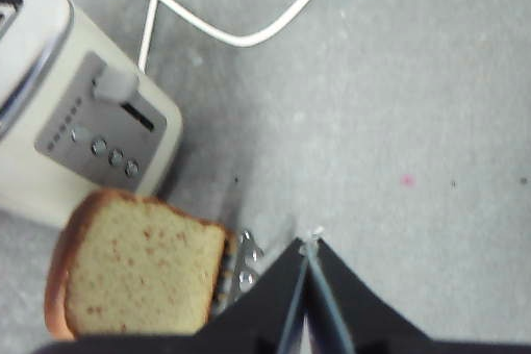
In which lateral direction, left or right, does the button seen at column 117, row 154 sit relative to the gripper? left
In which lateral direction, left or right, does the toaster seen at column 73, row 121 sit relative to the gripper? left
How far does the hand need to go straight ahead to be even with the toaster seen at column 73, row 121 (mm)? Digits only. 204
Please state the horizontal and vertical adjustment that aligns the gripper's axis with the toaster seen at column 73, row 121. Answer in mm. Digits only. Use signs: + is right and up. [-171, -25]
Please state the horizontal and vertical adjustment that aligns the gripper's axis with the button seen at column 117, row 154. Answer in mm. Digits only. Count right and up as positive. [-158, -62]
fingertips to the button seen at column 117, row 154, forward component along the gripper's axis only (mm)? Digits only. 234
